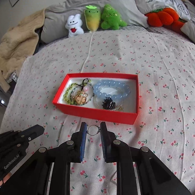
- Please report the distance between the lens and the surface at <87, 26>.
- 47.3 cm.
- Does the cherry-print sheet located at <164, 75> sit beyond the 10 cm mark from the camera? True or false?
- True.
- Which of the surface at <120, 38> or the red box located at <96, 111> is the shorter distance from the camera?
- The red box located at <96, 111>.
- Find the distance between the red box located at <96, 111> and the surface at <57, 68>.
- 29.4 cm.
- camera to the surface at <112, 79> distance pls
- 20.8 cm.
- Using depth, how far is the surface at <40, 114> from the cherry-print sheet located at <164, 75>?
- 39.4 cm.
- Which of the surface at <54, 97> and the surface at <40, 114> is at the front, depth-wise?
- The surface at <54, 97>.
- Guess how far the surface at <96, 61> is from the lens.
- 30.6 cm.
